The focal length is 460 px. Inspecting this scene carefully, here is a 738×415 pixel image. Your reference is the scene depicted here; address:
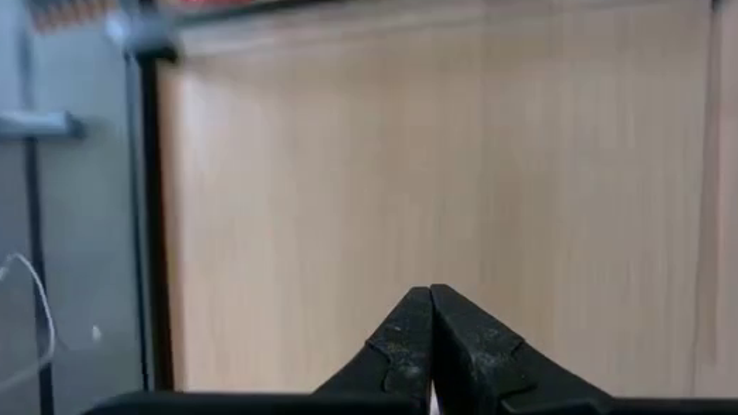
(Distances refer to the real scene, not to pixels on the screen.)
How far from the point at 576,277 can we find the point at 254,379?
261 mm

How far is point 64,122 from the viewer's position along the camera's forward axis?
1.55 meters

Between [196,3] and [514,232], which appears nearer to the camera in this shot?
[514,232]

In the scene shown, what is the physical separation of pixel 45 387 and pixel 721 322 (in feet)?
6.88

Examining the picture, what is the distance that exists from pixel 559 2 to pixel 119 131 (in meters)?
1.53

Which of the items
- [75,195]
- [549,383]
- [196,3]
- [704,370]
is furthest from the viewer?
[75,195]

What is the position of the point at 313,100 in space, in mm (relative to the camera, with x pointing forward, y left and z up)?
(343, 40, 78)

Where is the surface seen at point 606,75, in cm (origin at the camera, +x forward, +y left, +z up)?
(26.6, -14.1, 7.8)

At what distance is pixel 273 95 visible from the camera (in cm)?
35.7

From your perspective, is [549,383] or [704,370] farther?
[704,370]

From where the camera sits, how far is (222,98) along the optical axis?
0.38m

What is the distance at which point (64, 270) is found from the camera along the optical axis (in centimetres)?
162.3

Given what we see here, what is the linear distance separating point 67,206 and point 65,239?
0.11m

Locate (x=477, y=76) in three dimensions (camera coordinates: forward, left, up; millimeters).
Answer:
(296, -71, 84)

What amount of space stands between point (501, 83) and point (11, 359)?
215.6 cm

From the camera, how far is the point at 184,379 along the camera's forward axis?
15.82 inches

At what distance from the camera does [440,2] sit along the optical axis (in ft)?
1.00

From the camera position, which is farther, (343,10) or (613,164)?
(343,10)

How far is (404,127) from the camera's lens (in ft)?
1.04

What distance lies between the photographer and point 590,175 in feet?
0.89

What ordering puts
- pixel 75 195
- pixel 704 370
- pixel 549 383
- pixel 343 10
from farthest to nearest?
pixel 75 195
pixel 343 10
pixel 704 370
pixel 549 383

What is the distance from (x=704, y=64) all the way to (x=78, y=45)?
5.933 ft

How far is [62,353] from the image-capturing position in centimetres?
164.8
